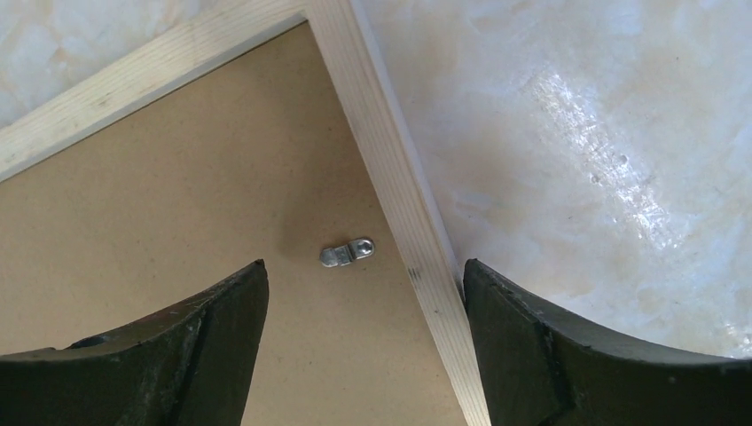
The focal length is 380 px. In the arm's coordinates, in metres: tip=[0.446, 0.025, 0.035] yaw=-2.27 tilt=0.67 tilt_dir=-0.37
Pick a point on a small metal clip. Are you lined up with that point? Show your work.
Small metal clip: pixel (338, 256)
Spot straight below the gripper: (370, 262)
Gap right in the image ≈ -0.013 m
Gap up in the image ≈ 0.003 m
Image right, in the arm's axes = (cos(yaw), sin(yaw)) = (cos(-2.27), sin(-2.27)) = (-0.644, -0.765)
Image up, in the arm's axes = (-sin(yaw), cos(yaw)) = (0.765, -0.644)
Move = gap right × image right + gap up × image up = -0.013 × (-0.644, -0.765) + 0.003 × (0.765, -0.644) = (0.011, 0.008) m
New position = tip + move = (0.446, 0.025) + (0.011, 0.008) = (0.457, 0.033) m
Length of the move = √(0.011² + 0.008²) = 0.014 m
Lined up (within 0.02 m)? 0.014 < 0.02, so yes
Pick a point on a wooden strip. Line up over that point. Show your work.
Wooden strip: pixel (340, 27)
Spot straight below the gripper: (370, 262)
Gap right in the image ≈ -0.007 m
Gap up in the image ≈ 0.087 m
Image right, in the arm's axes = (cos(yaw), sin(yaw)) = (cos(-2.27), sin(-2.27)) = (-0.644, -0.765)
Image up, in the arm's axes = (-sin(yaw), cos(yaw)) = (0.765, -0.644)
Move = gap right × image right + gap up × image up = -0.007 × (-0.644, -0.765) + 0.087 × (0.765, -0.644) = (0.071, -0.051) m
New position = tip + move = (0.446, 0.025) + (0.071, -0.051) = (0.517, -0.026) m
Length of the move = √(0.071² + (-0.051)²) = 0.087 m
Lined up before the move (within 0.02 m)? 0.087 ≥ 0.02, so no
